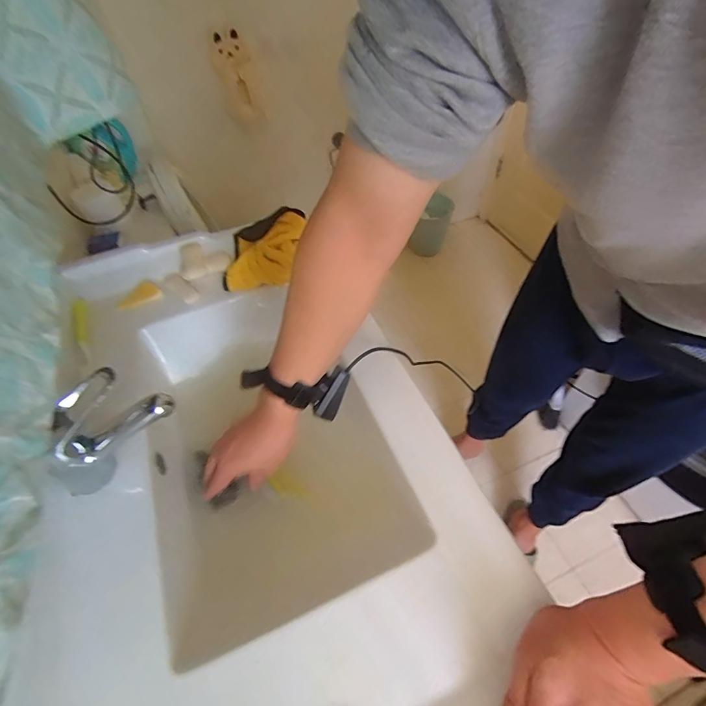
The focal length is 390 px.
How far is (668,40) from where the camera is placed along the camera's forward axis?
0.17 metres

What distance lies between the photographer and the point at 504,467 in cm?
129.7

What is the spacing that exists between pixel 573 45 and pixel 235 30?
1345 millimetres

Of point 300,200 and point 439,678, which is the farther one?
point 300,200

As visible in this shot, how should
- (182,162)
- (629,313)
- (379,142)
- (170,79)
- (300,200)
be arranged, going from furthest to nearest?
(300,200), (182,162), (170,79), (629,313), (379,142)

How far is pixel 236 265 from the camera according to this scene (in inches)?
26.02

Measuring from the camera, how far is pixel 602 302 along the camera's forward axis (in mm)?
484

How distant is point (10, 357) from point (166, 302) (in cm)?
50.9

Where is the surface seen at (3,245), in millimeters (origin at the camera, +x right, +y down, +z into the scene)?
(-188, -58, 212)

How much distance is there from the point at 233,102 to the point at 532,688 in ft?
4.79

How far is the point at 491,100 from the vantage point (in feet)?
0.81

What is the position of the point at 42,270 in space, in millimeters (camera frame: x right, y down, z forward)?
(-182, -48, 231)

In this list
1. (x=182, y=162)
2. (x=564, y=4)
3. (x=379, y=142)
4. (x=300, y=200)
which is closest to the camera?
(x=564, y=4)

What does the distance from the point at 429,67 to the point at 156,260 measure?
2.067 ft

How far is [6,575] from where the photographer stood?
0.15 meters

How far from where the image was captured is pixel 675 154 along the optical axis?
19.5cm

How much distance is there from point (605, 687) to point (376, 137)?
1.399 feet

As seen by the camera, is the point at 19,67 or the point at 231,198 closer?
the point at 19,67

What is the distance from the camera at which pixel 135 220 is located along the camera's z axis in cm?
97.0

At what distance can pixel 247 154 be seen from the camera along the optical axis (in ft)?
4.33

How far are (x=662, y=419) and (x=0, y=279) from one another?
740 mm

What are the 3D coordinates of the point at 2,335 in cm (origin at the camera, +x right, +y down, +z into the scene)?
(-17.0, -0.8, 19.1)

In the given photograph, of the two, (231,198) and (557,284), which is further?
(231,198)
